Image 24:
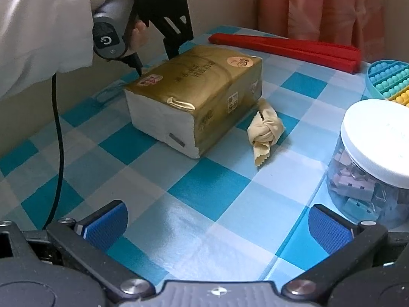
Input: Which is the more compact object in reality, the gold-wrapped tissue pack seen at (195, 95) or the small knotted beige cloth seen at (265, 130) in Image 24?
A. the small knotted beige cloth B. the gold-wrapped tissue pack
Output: A.
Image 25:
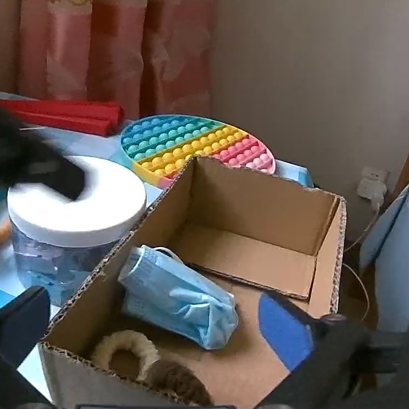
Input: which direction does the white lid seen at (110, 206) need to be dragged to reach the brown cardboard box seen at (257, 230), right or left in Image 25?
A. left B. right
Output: B.
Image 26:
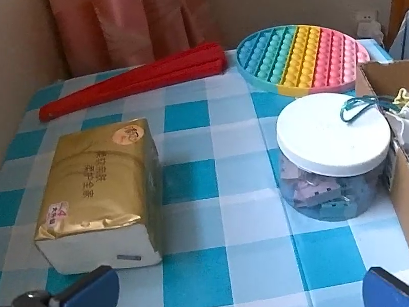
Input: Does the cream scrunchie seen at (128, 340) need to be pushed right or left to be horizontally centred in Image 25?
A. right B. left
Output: A.
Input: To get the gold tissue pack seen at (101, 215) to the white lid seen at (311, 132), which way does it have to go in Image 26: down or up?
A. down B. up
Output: B.
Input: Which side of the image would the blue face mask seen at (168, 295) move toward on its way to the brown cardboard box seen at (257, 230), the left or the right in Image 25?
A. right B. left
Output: A.
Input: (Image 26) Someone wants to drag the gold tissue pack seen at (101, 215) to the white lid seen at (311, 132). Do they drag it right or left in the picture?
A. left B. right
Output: B.
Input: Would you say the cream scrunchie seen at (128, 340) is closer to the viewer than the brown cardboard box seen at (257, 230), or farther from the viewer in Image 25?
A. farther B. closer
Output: B.
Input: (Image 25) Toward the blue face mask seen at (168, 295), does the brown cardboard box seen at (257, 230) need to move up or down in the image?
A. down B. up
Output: A.
